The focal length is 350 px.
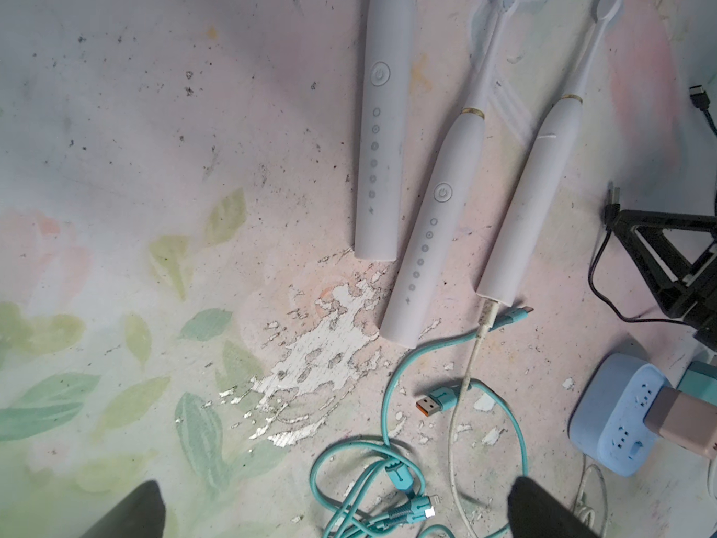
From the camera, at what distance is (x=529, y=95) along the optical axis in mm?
253

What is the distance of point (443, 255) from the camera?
216 millimetres

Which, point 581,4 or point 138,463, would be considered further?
point 581,4

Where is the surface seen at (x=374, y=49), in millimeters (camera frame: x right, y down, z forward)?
(7, -104, 184)

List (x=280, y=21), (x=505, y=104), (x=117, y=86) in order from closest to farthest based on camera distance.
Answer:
(x=117, y=86)
(x=280, y=21)
(x=505, y=104)

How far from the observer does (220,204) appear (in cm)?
17.5

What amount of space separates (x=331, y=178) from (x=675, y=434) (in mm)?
367

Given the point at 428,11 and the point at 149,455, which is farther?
the point at 428,11

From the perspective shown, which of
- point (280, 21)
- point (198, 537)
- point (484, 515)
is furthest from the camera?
point (484, 515)

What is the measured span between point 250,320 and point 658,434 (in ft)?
1.249

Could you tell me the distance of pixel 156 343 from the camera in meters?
0.171

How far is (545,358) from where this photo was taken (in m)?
0.312

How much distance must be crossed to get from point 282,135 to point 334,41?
0.177ft

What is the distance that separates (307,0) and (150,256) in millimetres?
141

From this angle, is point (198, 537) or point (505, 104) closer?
point (198, 537)

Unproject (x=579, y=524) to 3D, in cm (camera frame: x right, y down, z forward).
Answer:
(4.6, 5.0, 7.4)

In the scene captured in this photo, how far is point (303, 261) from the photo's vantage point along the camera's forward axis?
199 mm

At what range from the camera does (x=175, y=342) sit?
175mm

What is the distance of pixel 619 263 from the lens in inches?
13.12

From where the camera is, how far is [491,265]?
0.251 meters

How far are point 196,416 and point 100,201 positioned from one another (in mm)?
113

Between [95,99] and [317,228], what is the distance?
0.373 feet

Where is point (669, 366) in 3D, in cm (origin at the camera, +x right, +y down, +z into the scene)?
(34.3, 10.2, 41.1)
